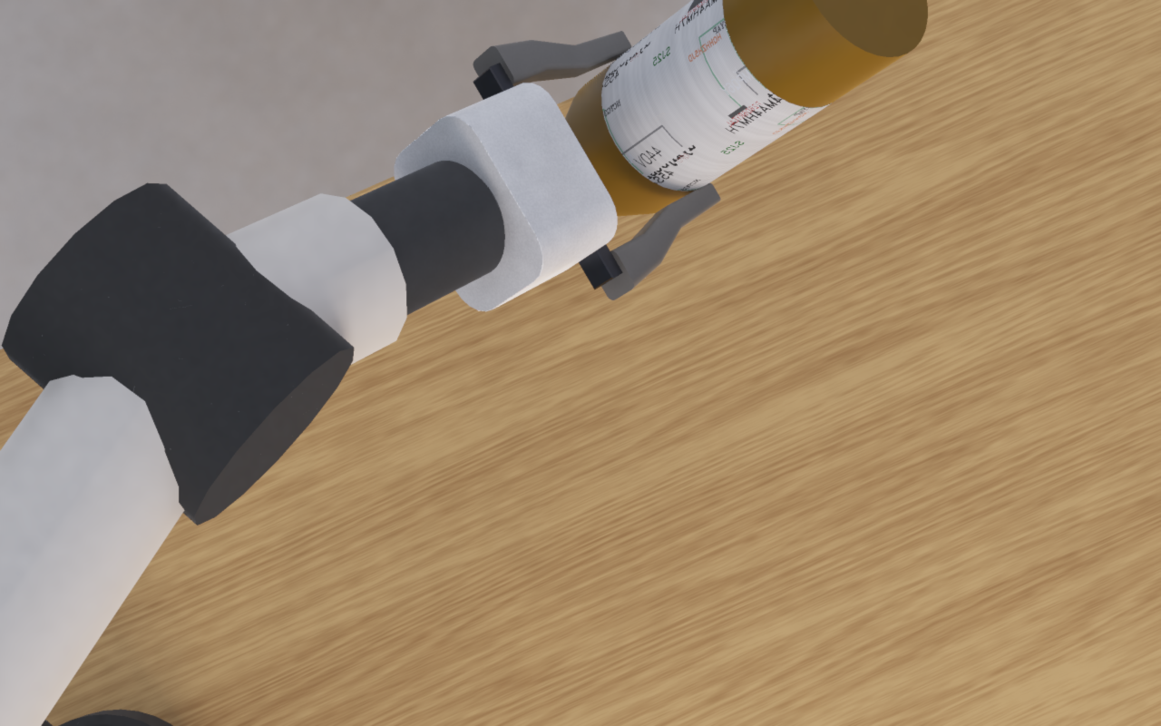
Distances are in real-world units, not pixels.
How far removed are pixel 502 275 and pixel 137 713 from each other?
344 mm

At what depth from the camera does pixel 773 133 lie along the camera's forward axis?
686 mm

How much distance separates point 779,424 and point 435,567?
0.179 m

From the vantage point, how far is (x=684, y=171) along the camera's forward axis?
70.9 centimetres

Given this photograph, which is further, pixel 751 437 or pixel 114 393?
pixel 751 437

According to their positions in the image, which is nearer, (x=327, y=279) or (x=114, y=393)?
(x=114, y=393)

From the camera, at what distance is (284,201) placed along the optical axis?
1.567 meters

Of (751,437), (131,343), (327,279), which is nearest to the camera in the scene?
(131,343)

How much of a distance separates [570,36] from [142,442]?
1.083m

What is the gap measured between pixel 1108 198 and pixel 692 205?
0.963 feet

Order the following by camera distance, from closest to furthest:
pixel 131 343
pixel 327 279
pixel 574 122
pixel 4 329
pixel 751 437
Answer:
pixel 131 343 → pixel 327 279 → pixel 574 122 → pixel 751 437 → pixel 4 329

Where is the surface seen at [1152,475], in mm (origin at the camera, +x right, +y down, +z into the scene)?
(275, 54, 905)

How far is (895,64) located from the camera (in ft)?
3.033

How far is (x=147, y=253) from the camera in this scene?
1.812 feet

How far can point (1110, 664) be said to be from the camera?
896 mm

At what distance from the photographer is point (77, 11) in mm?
1583

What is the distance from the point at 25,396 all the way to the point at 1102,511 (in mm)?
522

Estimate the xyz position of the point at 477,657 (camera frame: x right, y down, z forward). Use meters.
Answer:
(-0.049, 0.140, 0.896)

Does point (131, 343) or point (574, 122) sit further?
point (574, 122)

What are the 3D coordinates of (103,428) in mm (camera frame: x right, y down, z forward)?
(-138, 19, 544)

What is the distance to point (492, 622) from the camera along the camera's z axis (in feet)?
2.945

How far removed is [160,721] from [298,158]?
76.7 centimetres

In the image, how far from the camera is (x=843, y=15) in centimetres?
63.2
